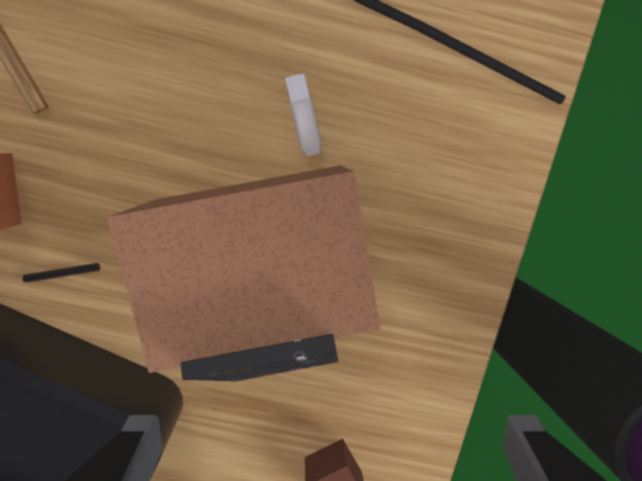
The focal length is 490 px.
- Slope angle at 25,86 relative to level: 1°
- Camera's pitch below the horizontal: 79°
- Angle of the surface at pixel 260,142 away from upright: 90°
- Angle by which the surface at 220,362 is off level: 28°
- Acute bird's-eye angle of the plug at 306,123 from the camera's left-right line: 77°
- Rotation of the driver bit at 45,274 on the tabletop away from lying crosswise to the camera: 9°
